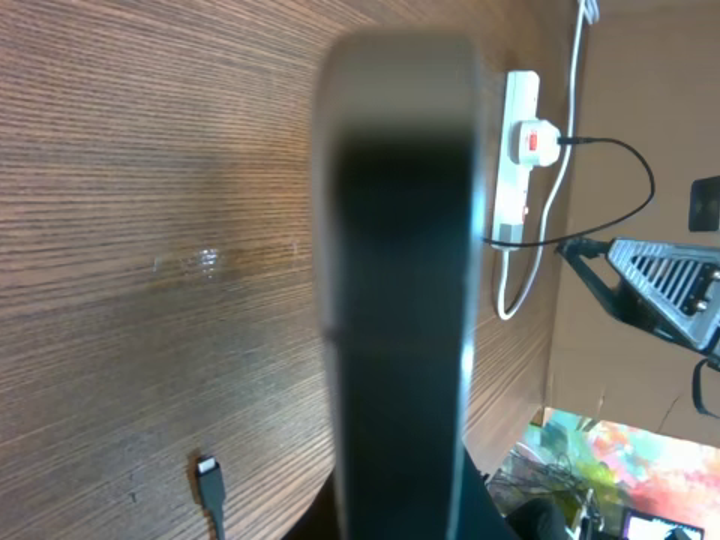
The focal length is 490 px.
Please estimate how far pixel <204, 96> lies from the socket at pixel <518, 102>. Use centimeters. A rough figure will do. Around 42 centimeters.
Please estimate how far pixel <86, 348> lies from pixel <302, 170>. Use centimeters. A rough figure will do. Around 14 centimeters.
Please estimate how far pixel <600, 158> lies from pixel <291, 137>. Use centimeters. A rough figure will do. Around 75 centimeters.
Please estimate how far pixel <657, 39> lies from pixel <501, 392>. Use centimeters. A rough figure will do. Around 64 centimeters.
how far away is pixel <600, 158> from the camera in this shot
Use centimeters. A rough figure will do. 85 centimeters.
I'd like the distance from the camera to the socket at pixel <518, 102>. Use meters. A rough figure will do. The socket at pixel <518, 102> sits about 0.54 meters away.
